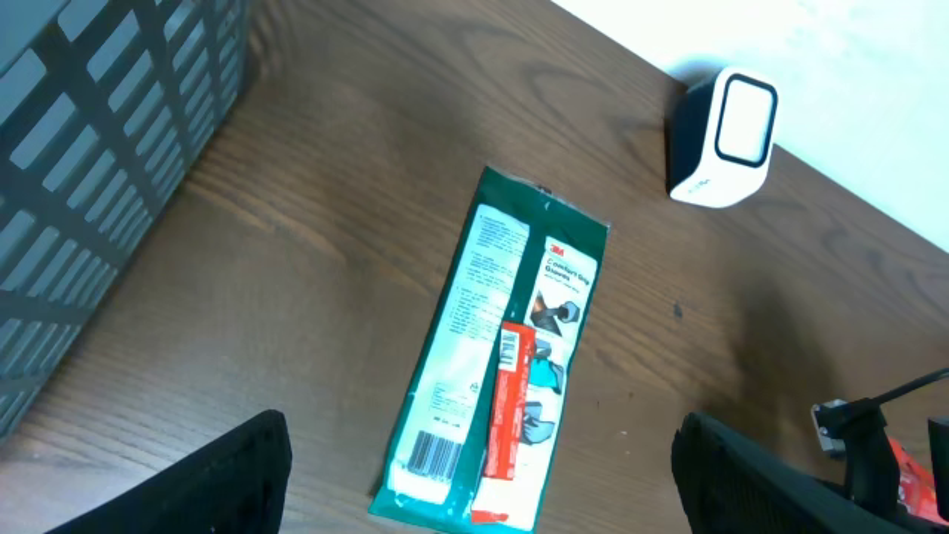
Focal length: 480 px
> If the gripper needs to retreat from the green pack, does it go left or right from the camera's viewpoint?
left
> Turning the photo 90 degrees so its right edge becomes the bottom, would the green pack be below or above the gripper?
below
